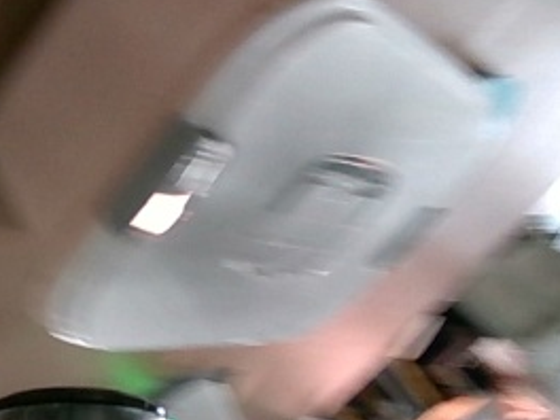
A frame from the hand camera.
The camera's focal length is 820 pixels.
Input: How much farther from the viewer is the spot at pixel (283, 378) than the spot at pixel (421, 1), in cm?
Output: That's about 62 centimetres.
